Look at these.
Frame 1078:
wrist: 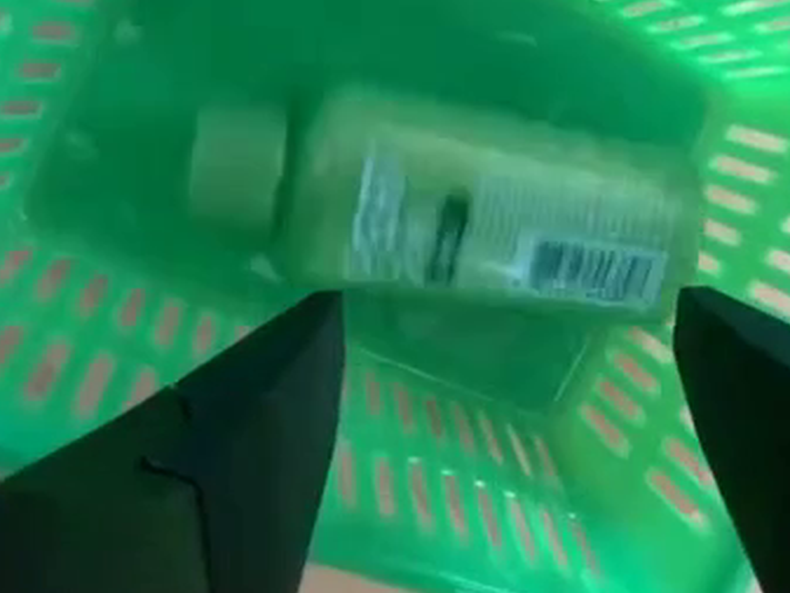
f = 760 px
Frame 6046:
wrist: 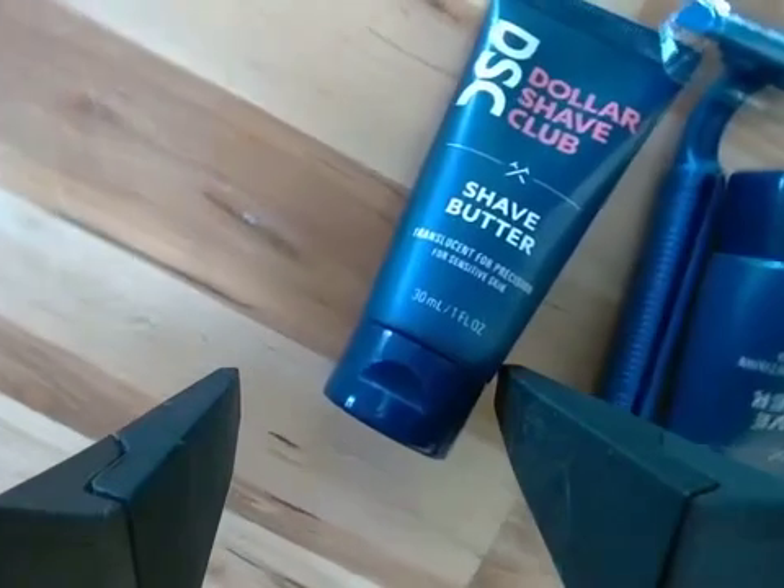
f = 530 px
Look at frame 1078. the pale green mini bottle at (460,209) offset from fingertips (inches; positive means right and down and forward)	-0.3, -0.3, 0.9
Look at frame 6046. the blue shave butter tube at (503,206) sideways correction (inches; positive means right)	0.9
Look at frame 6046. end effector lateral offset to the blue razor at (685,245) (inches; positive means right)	2.6
